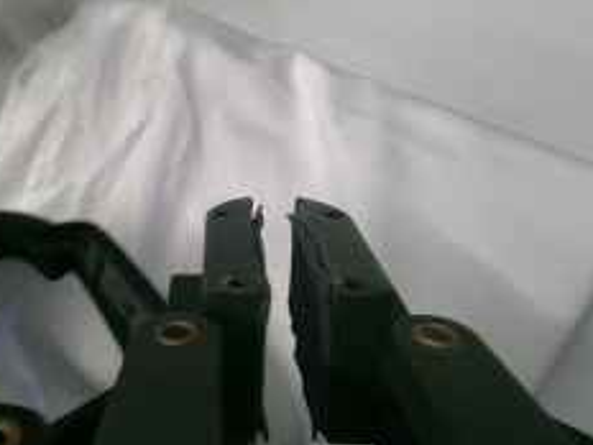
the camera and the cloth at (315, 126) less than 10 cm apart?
Nope.
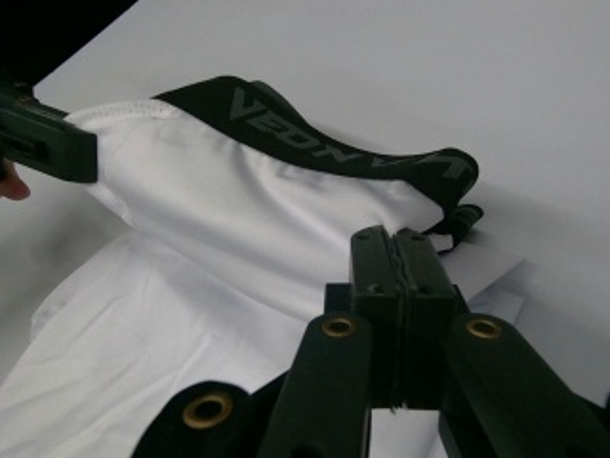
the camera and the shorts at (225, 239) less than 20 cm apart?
Yep.
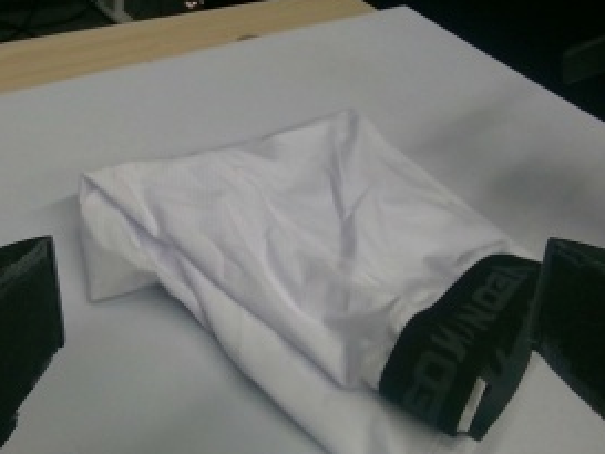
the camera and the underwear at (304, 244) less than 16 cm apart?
Nope.
